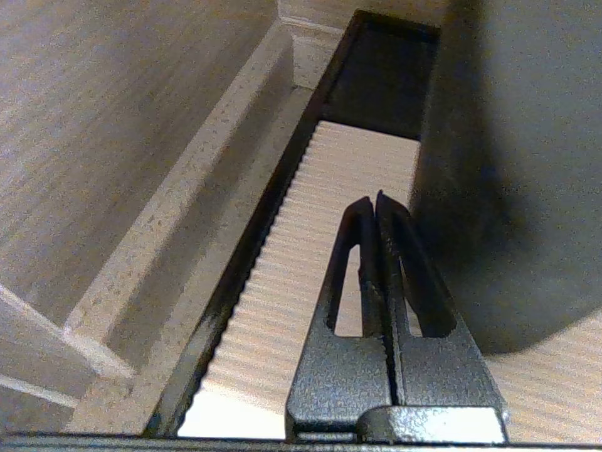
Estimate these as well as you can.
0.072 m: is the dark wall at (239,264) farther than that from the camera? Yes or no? Yes.
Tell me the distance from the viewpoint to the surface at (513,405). 0.129 m.
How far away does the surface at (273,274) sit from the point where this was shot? 0.151 m.
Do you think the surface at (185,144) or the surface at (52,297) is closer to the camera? The surface at (52,297).
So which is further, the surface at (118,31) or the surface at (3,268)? The surface at (118,31).
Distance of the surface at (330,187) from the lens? 0.175 m.
